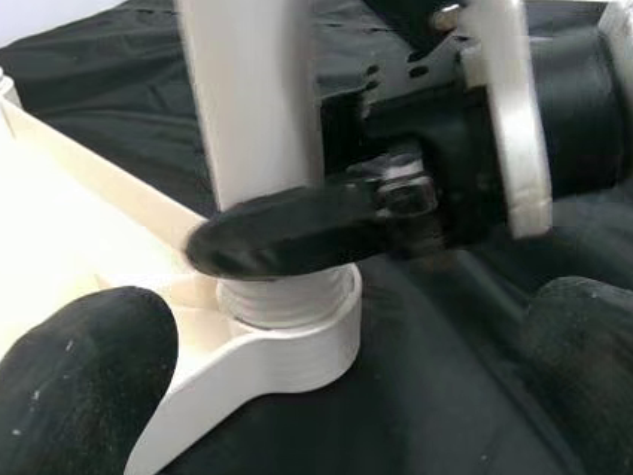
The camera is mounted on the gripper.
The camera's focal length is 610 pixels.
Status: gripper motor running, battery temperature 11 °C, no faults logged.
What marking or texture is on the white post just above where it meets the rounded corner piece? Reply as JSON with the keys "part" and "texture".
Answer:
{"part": "bottom of the white post", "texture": "horizontal ridges"}
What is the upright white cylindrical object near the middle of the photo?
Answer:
A white pole or tube
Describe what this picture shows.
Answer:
A black robotic gripper is next to a white post standing in the rounded corner of a pale plastic shelf or tray, with black sheeting behind it.
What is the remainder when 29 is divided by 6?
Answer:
5
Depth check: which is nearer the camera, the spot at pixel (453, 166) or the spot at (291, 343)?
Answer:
That's the spot at pixel (453, 166).
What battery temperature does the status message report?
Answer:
11 °C
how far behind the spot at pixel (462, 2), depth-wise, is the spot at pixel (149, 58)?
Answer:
12.9 inches.
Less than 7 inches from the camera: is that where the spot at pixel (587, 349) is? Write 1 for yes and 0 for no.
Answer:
1
